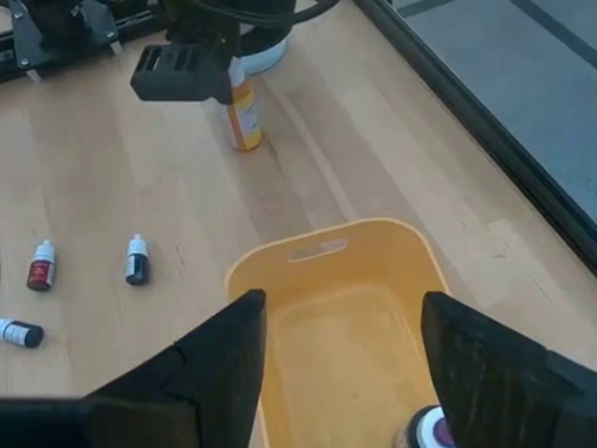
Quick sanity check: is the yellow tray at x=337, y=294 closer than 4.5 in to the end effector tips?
no
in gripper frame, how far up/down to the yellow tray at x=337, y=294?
4.5 in down
